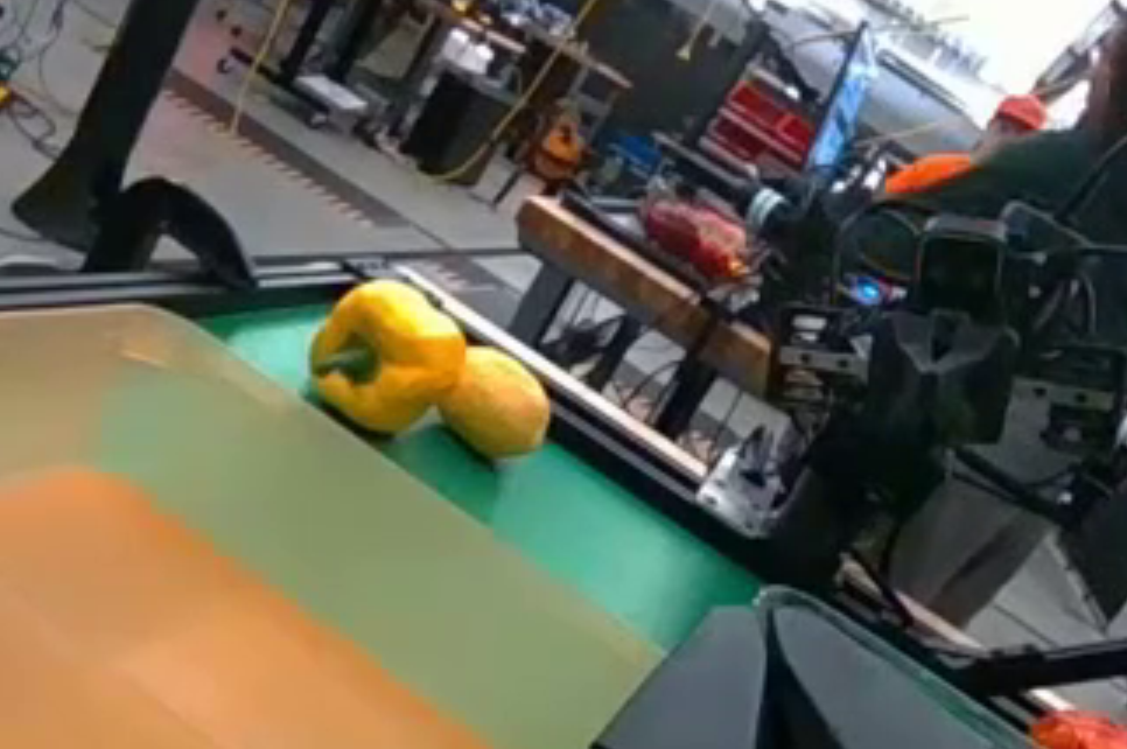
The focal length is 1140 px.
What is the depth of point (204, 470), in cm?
43.0
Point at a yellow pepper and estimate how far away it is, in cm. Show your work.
Location: (386, 348)
Endpoints: (333, 313), (433, 401)
Apparent size = sqrt((433 - 333)^2 + (401 - 313)^2) = 133 px
Actual size ≈ 6.9 cm
Distance = focal length * actual size / apparent size = 1140 * 6.9 / 133 = 59.1 cm
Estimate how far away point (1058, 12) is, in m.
4.650
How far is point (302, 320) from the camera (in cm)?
70.2
